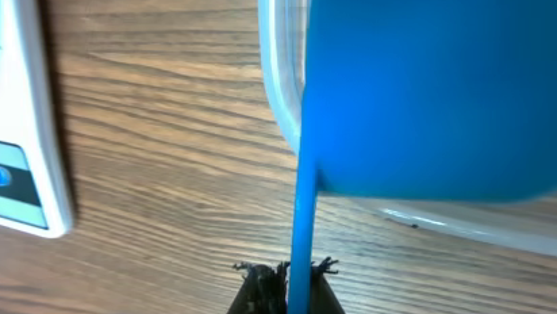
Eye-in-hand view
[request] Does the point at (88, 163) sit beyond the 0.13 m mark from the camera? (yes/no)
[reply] Yes
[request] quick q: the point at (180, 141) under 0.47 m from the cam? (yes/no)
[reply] Yes
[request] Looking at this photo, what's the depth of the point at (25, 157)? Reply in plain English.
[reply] I'd say 0.233 m.
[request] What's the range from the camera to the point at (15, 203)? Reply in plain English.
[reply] The point at (15, 203) sits about 0.255 m away.
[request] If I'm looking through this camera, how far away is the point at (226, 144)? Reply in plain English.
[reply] 0.208 m from the camera.
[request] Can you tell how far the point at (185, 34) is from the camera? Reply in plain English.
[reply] 0.195 m, roughly.
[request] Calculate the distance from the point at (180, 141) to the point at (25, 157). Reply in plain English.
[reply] Best guess: 0.086 m.
